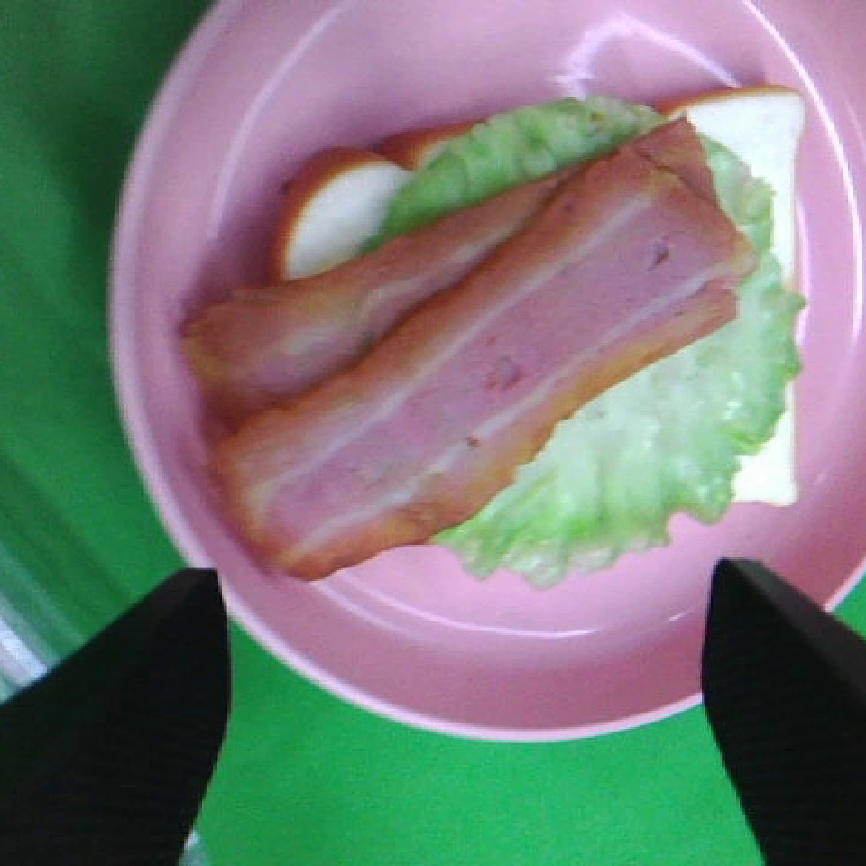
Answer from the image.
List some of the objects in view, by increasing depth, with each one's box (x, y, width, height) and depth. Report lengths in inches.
white bread slice: [274, 85, 531, 420]; 7.4 in
bacon strip: [184, 119, 530, 301]; 7.5 in
bacon strip: [213, 146, 543, 433]; 7.8 in
green lettuce leaf: [373, 97, 430, 489]; 8.7 in

